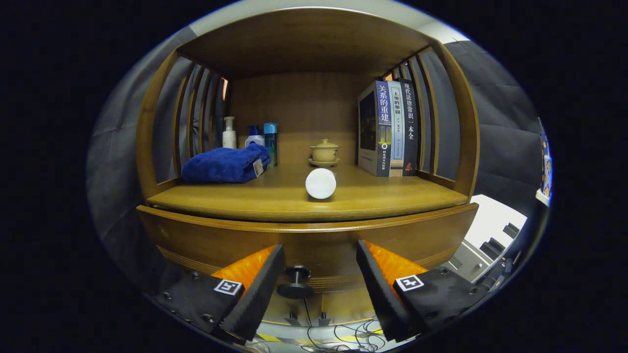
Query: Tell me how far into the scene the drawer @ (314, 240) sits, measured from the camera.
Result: Maybe 14.2 centimeters.
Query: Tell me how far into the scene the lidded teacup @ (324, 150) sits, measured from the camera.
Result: Maybe 42.7 centimeters.
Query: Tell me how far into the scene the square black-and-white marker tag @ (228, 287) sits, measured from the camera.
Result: Maybe 6.0 centimeters.
